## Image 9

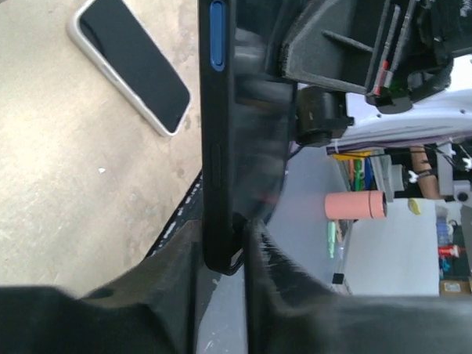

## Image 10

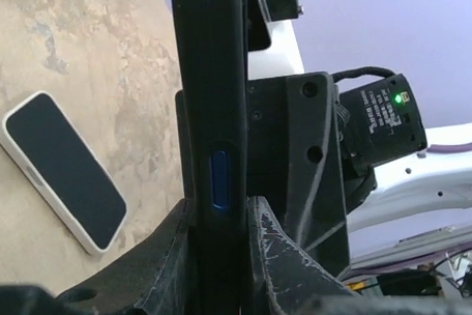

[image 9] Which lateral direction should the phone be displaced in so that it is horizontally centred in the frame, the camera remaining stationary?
right
